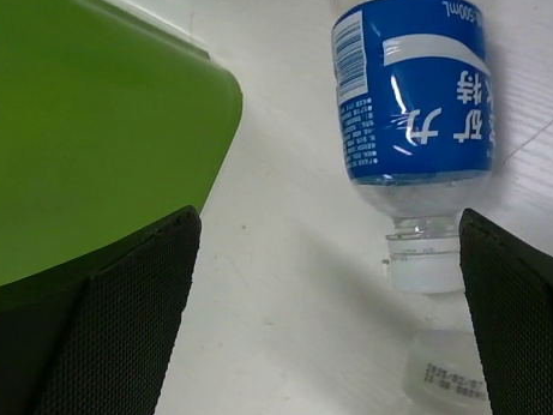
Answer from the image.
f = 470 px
the blue-labelled bottle at x=413, y=74 approach depth from the gripper tips: 2.1 in
the blue-labelled bottle at x=413, y=74 horizontal side vs hand: right
